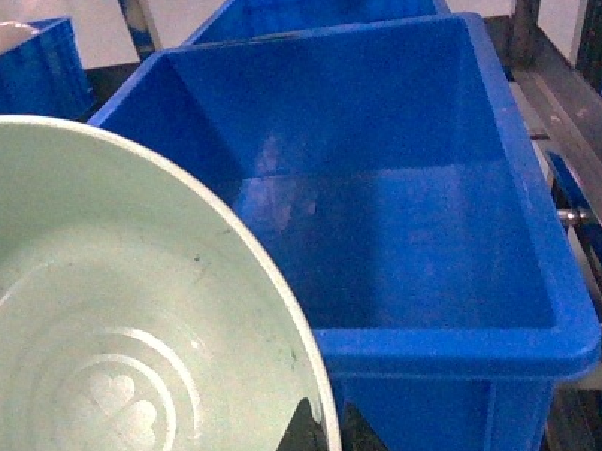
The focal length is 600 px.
- What is the range offset of the point at (471, 188) behind the green bowl near (38, 392)? Roughly is fine.
- Close to 452 millimetres.
- Range to the point at (456, 67)? Roughly is fine.
- Looks like 662 millimetres.
- how much deeper in the frame is the point at (572, 153) than the point at (254, 450)
Roughly is fine.
- About 673 millimetres further away.
- From the camera, how far is the point at (127, 281)? Roughly is fine.
- The point at (127, 281) sits about 129 millimetres away.
- What's the z-distance of the point at (76, 285) from the camera? Roughly is fine.
- It's about 132 millimetres away.
- please estimate depth for the point at (17, 236)
Roughly is fine.
- Its depth is about 128 millimetres.
- Estimate the real-world distance between the point at (456, 67) and the green bowl near (38, 392). Roughly is fine.
- Roughly 610 millimetres.
